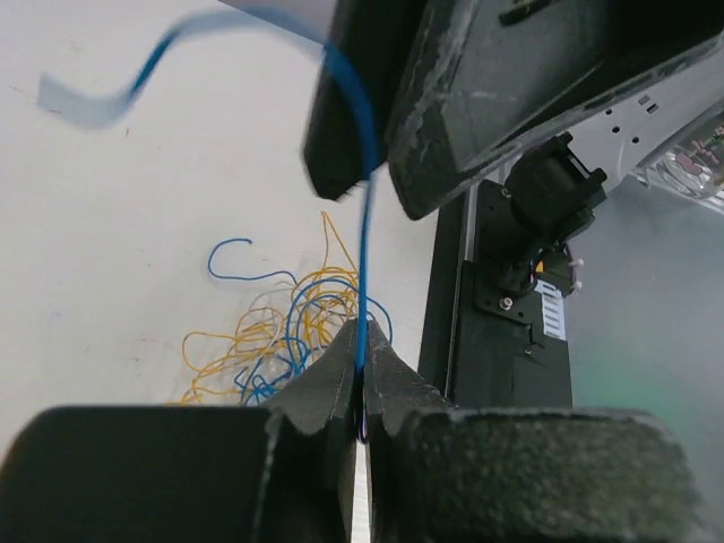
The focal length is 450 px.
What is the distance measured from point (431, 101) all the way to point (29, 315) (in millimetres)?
374

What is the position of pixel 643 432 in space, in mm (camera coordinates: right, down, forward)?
(20, 11, 32)

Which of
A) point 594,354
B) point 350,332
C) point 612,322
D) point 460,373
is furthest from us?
point 612,322

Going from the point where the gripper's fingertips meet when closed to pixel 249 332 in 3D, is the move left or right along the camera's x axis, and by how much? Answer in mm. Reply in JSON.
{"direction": "left", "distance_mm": 98}

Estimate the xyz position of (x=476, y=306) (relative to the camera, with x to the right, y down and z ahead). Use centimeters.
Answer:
(11.8, 2.9, 46.7)

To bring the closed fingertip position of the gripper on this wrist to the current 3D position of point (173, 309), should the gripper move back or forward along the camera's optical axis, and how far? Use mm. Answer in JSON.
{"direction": "forward", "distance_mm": 222}

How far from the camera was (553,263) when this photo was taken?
542mm

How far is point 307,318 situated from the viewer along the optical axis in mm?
406

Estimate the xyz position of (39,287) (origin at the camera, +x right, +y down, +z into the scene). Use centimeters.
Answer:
(-25.6, 0.7, 34.5)

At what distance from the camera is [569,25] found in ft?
0.242

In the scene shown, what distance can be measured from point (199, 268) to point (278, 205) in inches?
4.32

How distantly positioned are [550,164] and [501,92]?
0.379 metres

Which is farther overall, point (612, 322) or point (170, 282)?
point (612, 322)

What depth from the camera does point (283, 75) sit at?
571mm

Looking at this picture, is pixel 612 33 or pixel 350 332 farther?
pixel 350 332

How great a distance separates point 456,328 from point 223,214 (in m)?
0.260

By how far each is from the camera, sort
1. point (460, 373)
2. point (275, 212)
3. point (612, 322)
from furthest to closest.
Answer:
point (612, 322) → point (275, 212) → point (460, 373)

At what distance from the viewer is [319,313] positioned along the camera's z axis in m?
0.413

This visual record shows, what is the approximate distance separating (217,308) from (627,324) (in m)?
0.470

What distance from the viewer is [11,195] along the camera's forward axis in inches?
14.82

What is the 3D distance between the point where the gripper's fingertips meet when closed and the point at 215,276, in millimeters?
282

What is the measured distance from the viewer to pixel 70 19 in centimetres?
50.3

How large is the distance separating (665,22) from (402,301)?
15.15 inches

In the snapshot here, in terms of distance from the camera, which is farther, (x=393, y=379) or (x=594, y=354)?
(x=594, y=354)

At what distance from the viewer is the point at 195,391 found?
34.4cm

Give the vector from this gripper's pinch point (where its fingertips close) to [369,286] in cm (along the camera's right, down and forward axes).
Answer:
(0.6, -0.9, 29.7)

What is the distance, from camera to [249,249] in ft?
1.393
